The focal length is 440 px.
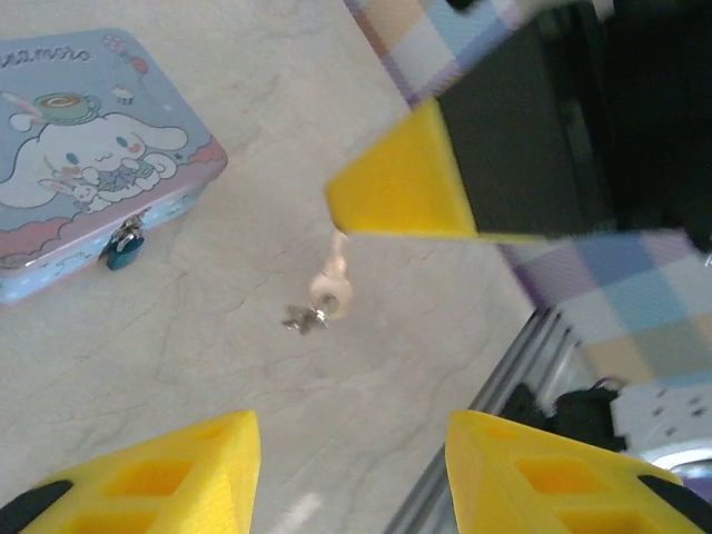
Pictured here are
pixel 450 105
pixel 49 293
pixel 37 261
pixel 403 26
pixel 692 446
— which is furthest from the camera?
pixel 403 26

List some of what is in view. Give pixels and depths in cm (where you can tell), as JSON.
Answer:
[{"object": "small blue padlock", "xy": [121, 247], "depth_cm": 30.2}, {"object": "key", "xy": [333, 288]}, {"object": "pale blue cartoon tin", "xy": [79, 121], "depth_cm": 27.5}]

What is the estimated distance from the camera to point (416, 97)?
76.5 cm

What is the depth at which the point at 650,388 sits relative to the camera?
41.4 cm

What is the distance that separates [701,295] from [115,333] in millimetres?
739

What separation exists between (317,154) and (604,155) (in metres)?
0.428

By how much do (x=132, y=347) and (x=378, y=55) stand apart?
0.659 m

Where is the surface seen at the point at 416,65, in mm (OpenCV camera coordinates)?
(115, -348, 744)

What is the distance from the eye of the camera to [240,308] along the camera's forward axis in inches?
14.91

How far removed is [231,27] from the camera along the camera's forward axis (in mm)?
513

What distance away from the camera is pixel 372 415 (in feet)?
1.383

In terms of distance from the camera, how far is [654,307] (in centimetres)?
66.2

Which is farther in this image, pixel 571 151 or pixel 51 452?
pixel 51 452

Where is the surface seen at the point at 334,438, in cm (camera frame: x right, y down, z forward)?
(-1.4, 15.1, 38.6)

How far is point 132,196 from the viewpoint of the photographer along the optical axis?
0.913 feet

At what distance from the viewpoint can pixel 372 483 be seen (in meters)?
0.392

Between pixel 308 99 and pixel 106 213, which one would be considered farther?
pixel 308 99

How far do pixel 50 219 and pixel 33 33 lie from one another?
0.737 ft
